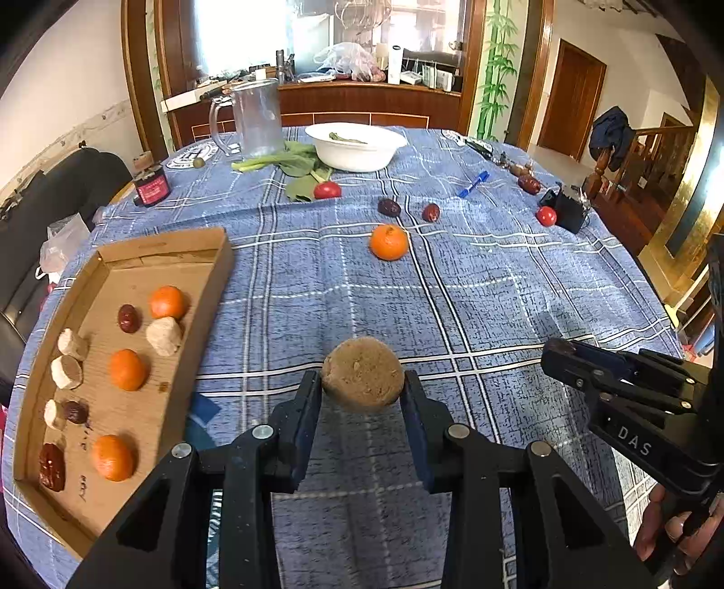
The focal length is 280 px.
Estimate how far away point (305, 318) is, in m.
0.214
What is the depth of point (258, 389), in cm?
17.5
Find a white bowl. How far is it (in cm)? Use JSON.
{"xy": [355, 147], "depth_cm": 32.2}
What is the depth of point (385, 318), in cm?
21.5
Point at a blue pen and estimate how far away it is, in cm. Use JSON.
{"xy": [478, 180], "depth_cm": 38.0}
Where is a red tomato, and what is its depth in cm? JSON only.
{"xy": [327, 190], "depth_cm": 30.4}
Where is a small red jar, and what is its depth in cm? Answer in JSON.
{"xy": [152, 185], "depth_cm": 32.1}
